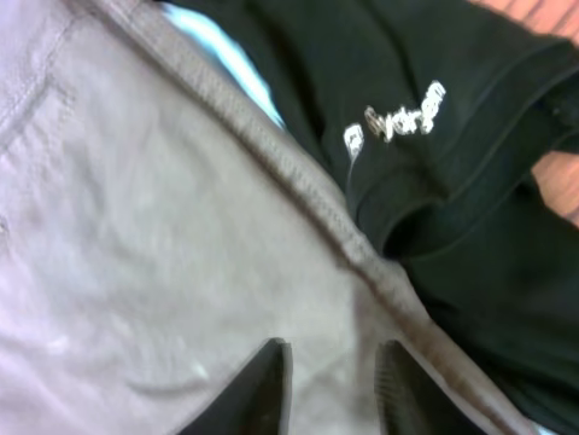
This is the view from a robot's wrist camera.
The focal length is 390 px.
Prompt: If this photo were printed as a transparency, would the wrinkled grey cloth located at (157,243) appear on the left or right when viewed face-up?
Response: left

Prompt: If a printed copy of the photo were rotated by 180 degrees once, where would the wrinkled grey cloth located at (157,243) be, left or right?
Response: right

